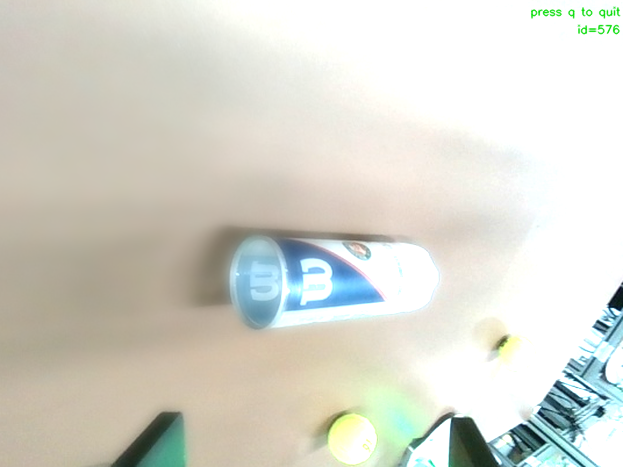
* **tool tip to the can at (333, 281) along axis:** 20.7 centimetres
